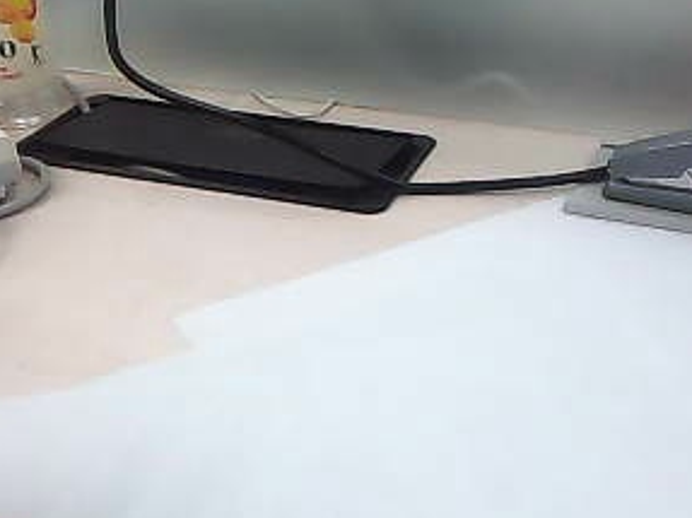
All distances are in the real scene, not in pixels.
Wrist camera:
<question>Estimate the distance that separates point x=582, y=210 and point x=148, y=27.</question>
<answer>363 mm</answer>
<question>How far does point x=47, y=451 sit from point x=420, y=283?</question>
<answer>205 mm</answer>
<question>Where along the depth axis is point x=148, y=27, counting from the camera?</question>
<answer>805 mm</answer>
